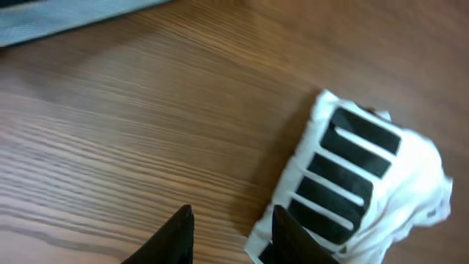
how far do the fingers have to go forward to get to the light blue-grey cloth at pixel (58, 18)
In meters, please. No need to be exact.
0.15 meters.
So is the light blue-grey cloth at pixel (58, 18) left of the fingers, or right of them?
Left.
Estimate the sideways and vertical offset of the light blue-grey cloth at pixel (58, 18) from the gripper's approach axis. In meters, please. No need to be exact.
Left 0.15 meters, up 0.07 meters.
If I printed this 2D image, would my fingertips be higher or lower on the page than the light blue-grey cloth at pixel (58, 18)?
Lower.
